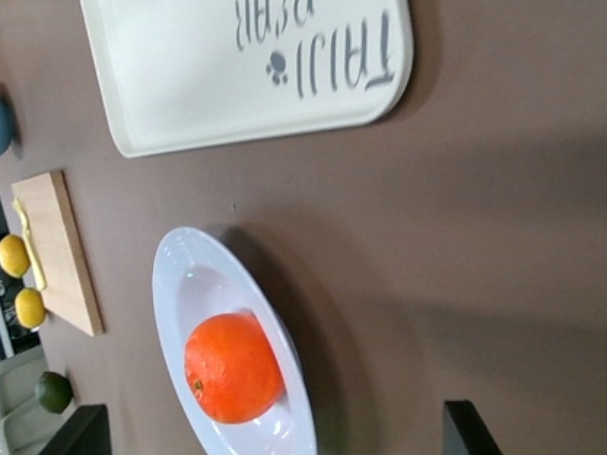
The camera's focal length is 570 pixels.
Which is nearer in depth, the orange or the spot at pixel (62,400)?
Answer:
orange
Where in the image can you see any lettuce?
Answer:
Not found.
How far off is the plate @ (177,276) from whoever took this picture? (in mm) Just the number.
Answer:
448
